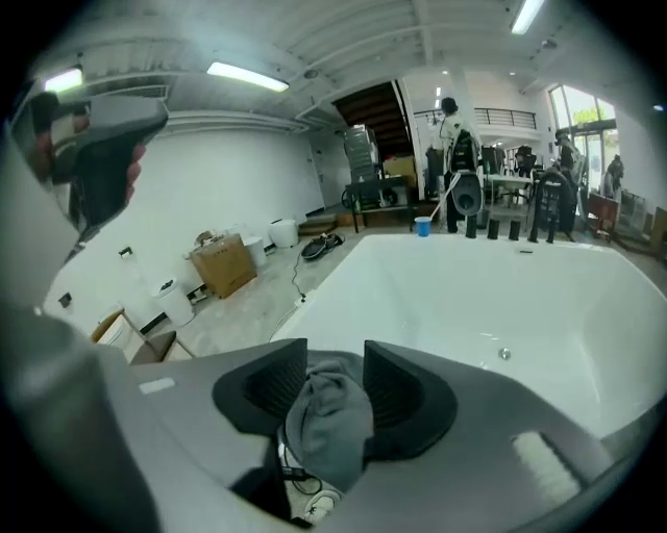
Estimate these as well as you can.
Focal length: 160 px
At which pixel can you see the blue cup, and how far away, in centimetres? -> [422, 224], 62 centimeters
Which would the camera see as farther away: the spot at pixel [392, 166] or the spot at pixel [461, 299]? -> The spot at pixel [392, 166]
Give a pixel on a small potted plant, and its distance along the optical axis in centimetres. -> Not in this picture
